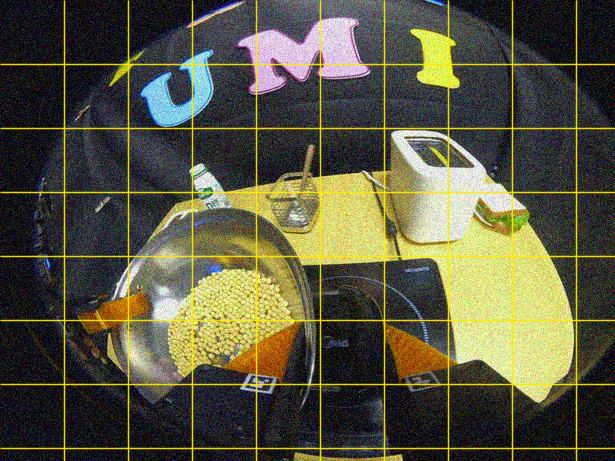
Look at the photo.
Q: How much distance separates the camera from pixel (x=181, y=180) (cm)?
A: 73.8
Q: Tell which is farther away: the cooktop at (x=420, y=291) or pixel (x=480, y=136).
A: pixel (x=480, y=136)
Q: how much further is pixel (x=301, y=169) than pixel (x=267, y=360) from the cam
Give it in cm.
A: 62.6
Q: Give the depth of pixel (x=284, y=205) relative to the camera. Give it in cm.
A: 39.7
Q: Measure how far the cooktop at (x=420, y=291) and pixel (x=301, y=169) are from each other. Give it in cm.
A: 61.4
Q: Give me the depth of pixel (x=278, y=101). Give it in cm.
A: 52.1
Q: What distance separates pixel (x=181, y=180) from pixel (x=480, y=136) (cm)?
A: 122.4
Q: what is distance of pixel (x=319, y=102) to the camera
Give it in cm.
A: 51.9
